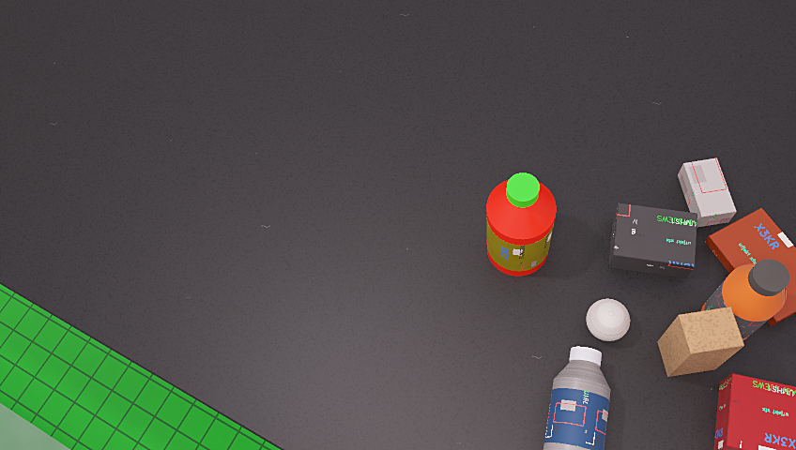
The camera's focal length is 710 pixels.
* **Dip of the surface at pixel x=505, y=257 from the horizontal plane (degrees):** 90
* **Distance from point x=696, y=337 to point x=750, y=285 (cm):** 6
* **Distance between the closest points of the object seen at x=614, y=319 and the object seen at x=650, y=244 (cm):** 4
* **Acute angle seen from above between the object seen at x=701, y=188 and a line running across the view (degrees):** 83
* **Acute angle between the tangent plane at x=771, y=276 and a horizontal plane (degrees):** 0
